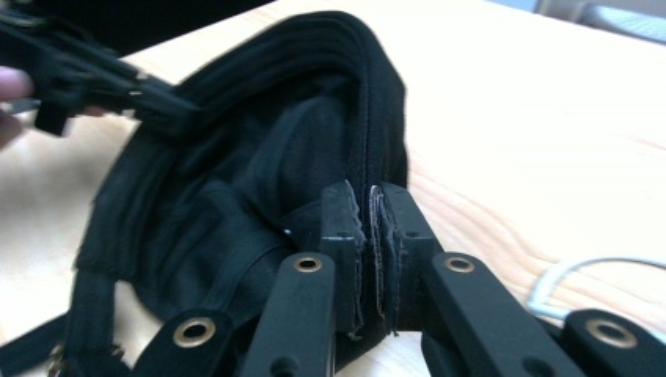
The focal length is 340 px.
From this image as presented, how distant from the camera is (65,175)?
0.864 ft

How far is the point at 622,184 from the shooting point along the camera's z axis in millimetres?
232

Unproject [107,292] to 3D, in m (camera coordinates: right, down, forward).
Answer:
(-0.122, 0.057, 0.184)

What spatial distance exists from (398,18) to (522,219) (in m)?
0.33

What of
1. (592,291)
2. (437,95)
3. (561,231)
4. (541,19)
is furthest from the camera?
(541,19)

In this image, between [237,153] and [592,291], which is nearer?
[592,291]

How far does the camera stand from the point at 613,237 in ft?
0.67

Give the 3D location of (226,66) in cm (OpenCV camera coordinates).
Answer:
(-6.7, -7.8, 21.8)

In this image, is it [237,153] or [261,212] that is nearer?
[261,212]

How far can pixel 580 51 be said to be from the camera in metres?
0.36

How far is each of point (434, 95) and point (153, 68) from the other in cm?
30.0

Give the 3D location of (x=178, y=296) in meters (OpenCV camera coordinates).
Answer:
(-0.083, 0.058, 0.183)

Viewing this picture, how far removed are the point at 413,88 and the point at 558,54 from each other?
17.2 cm

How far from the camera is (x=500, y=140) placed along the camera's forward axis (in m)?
0.27

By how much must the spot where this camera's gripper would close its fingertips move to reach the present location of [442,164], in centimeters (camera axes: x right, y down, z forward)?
(7.3, -2.4, 14.2)

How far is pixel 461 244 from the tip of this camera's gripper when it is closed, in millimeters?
120

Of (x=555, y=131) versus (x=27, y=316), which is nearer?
(x=27, y=316)

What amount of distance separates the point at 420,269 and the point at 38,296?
0.23 m

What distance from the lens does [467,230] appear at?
0.700 ft

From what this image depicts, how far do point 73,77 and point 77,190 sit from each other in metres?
0.12

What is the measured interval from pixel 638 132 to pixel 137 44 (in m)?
0.55

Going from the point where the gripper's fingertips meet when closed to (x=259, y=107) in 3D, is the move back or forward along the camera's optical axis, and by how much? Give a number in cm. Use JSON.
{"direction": "forward", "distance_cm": 11.5}

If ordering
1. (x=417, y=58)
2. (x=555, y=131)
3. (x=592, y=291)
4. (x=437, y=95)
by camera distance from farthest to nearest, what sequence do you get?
(x=417, y=58) → (x=437, y=95) → (x=555, y=131) → (x=592, y=291)

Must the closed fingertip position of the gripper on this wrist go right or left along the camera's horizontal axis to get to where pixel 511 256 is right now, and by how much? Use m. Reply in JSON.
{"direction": "right", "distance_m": 0.096}

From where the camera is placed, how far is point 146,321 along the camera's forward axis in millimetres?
183

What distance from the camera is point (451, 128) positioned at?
0.28 m

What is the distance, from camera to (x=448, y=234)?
0.21 meters
